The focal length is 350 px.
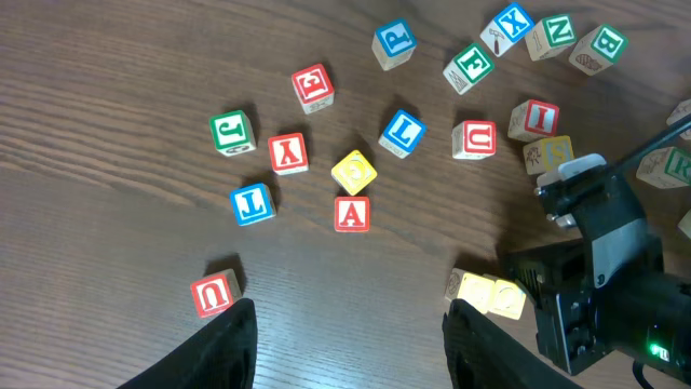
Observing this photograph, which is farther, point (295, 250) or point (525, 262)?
point (295, 250)

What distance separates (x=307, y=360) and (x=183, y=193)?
0.19 meters

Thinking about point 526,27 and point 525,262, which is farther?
point 526,27

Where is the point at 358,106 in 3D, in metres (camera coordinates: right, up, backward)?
(0.011, 0.086, -0.343)

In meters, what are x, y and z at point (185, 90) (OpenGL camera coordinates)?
(-0.155, 0.100, -0.333)

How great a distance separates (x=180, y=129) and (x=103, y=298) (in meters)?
0.17

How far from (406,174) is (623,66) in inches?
10.21

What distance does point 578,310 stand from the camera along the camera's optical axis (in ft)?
0.73

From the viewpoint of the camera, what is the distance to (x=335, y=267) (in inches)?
13.08

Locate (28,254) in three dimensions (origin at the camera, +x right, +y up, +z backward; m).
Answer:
(-0.289, -0.054, -0.315)

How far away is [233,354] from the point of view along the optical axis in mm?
78

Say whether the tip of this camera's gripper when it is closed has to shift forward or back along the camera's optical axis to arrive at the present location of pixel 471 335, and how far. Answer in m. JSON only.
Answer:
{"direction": "back", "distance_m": 0.020}

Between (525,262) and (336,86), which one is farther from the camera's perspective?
(336,86)

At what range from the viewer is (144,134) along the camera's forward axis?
1.077ft

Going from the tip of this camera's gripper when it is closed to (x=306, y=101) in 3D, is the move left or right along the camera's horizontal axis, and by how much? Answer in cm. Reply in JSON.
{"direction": "left", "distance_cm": 3.6}

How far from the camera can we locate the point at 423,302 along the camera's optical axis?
33.6 cm

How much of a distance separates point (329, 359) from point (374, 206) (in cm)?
14.8

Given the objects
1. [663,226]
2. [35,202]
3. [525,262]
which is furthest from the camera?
[663,226]

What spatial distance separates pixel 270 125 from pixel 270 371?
229 mm

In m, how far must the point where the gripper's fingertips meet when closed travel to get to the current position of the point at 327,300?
0.24

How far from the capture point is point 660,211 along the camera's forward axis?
35.6 cm

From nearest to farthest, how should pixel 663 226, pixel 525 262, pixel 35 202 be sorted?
pixel 525 262 → pixel 35 202 → pixel 663 226

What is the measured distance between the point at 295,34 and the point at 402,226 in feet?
0.70

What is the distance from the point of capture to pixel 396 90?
34.7 cm

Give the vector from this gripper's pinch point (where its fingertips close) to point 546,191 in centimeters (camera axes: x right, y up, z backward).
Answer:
(13.4, 3.6, -13.7)

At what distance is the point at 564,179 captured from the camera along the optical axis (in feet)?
0.73

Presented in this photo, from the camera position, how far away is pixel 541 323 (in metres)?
0.24
